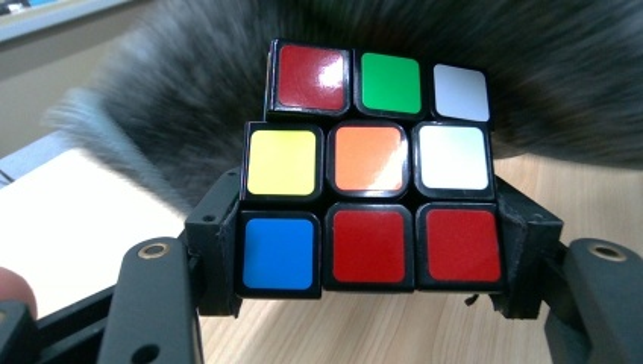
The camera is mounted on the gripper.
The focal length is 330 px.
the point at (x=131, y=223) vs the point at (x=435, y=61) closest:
the point at (x=435, y=61)
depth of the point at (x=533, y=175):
10 in
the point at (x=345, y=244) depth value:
3 in
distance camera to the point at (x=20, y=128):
48 in
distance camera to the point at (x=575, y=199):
9 in
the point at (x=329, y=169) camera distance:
3 in
